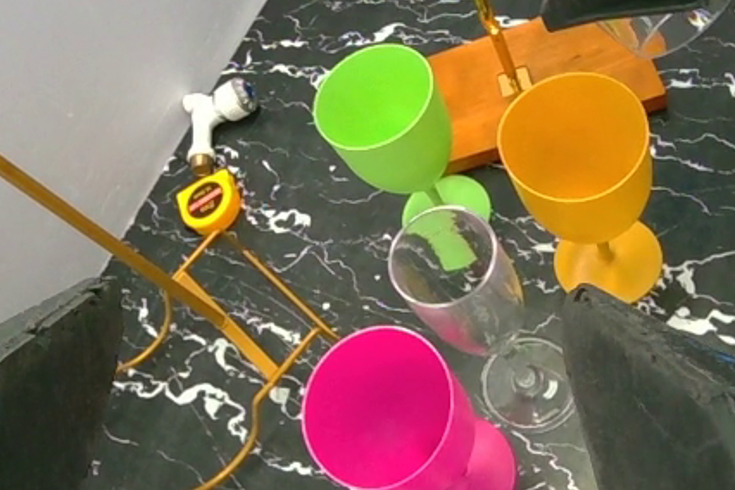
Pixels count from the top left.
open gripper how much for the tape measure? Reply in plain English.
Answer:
Just about 5.9 cm.
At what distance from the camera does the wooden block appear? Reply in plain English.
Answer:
Looks like 61.7 cm.
